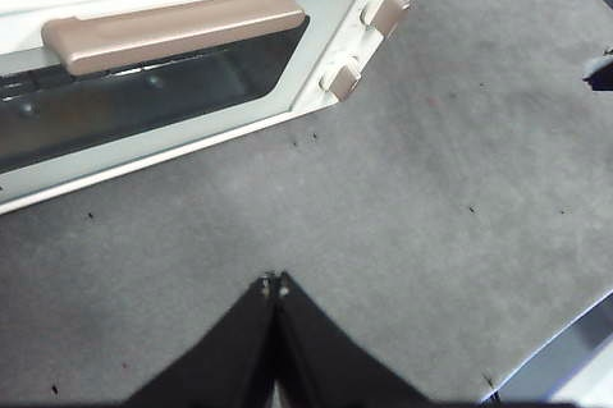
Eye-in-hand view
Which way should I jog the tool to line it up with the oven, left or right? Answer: left
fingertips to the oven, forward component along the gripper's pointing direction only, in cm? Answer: about 16.0 centimetres
